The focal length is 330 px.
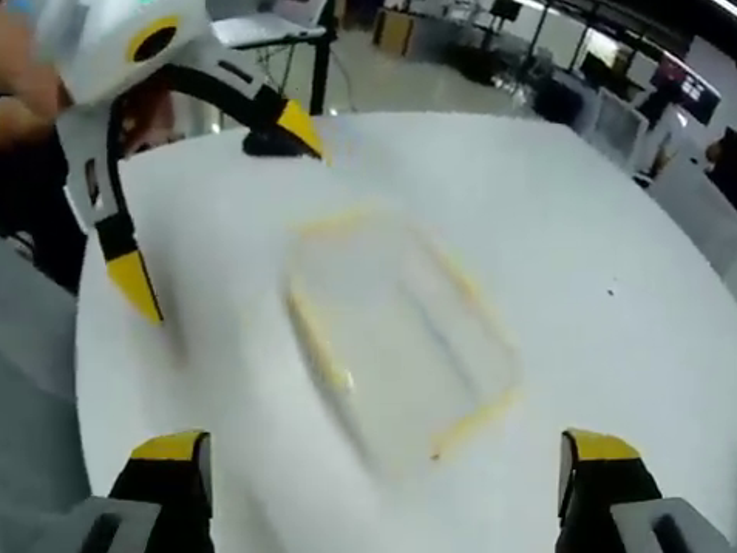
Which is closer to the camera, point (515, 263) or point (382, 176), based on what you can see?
point (515, 263)

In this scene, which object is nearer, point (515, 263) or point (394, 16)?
point (515, 263)

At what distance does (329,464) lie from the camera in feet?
0.647

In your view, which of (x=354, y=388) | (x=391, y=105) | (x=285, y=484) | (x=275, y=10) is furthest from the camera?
(x=391, y=105)

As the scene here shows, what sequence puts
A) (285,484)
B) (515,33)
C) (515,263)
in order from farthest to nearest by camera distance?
(515,33)
(515,263)
(285,484)

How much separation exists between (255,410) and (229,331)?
7.1 cm

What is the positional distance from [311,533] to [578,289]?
1.247ft

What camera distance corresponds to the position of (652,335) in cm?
31.3

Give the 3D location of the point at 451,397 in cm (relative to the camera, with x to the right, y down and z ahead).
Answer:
(6.5, 9.6, 24.1)

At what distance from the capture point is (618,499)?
4.7 centimetres

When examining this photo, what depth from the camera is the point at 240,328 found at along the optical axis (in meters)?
0.254

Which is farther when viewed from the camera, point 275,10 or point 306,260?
point 275,10

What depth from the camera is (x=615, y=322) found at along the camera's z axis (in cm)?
31.8

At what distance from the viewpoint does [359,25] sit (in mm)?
4221

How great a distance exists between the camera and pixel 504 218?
0.408 m

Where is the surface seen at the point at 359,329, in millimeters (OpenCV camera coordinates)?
(-8, 44, 270)

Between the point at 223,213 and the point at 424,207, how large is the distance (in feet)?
0.781

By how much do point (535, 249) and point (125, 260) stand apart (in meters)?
0.418

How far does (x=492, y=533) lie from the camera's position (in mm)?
170

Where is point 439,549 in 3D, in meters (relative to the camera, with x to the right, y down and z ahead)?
(0.046, 0.187, 0.162)

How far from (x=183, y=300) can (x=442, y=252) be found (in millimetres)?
262

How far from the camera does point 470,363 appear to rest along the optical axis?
0.263 meters

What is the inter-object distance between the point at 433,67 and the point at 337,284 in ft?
15.674
